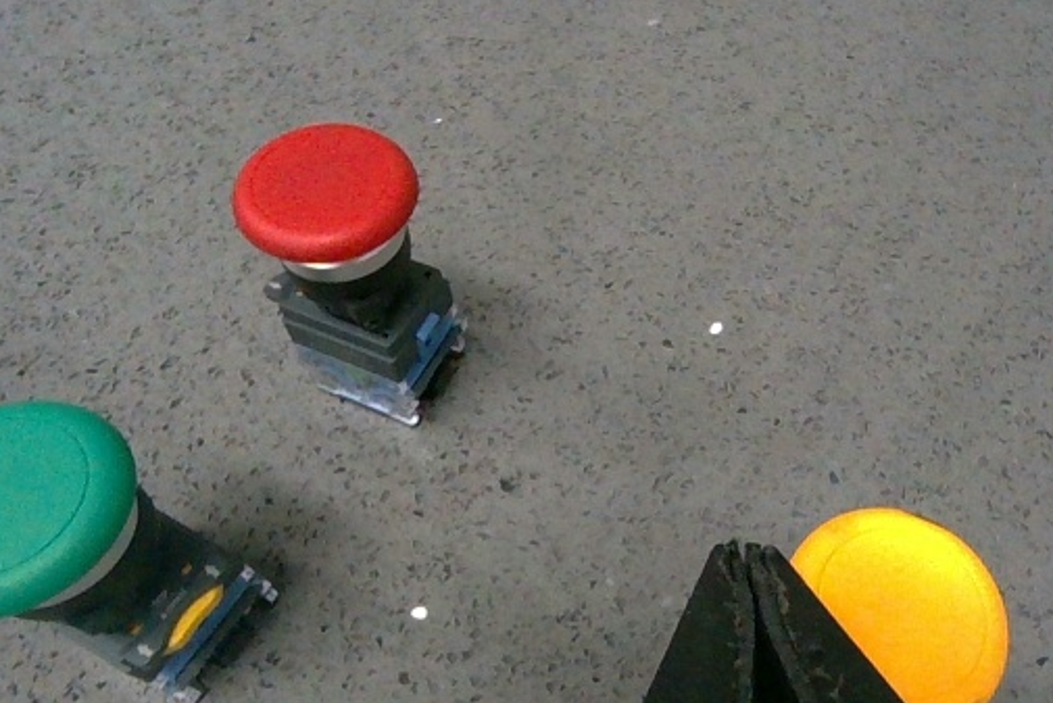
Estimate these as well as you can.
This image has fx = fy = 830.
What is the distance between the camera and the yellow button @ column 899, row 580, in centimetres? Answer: Approx. 14.3cm.
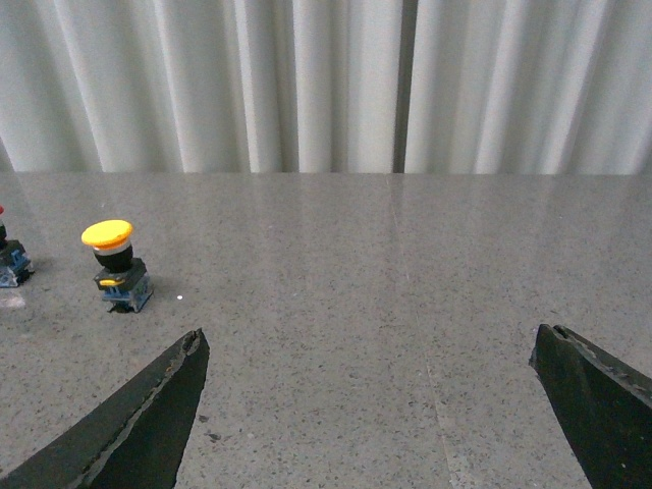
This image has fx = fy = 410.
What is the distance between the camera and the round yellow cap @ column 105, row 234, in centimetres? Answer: Approx. 33.0cm.
